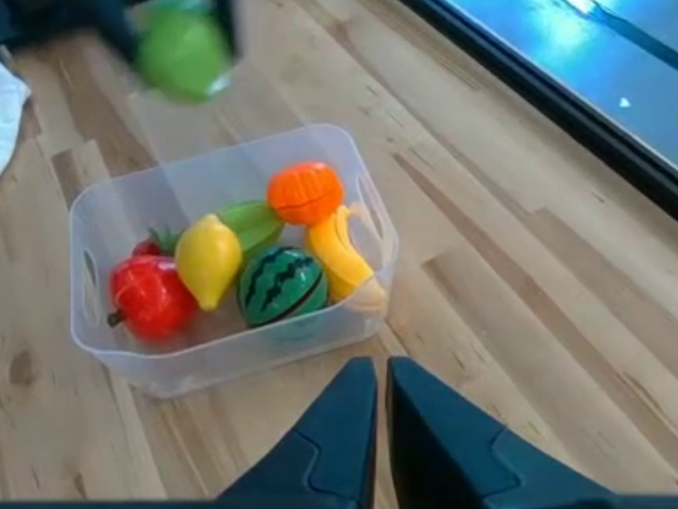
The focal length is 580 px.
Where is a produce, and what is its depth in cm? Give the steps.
Pixel: (209, 251)
Edges: (189, 229), (228, 285)
Size in the image = √((228 − 189)² + (285 − 229)²) = 68 px
True size ≈ 4.5 cm
Depth = focal length × true size / size in the image = 580 × 4.5 / 68 = 38.4 cm
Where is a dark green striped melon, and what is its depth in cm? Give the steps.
Pixel: (283, 287)
Edges: (239, 294), (321, 271)
Size in the image = √((321 − 239)² + (294 − 271)²) = 85 px
True size ≈ 5.5 cm
Depth = focal length × true size / size in the image = 580 × 5.5 / 85 = 37.5 cm
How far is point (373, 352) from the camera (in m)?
0.39
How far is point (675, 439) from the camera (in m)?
0.34
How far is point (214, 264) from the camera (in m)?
0.37
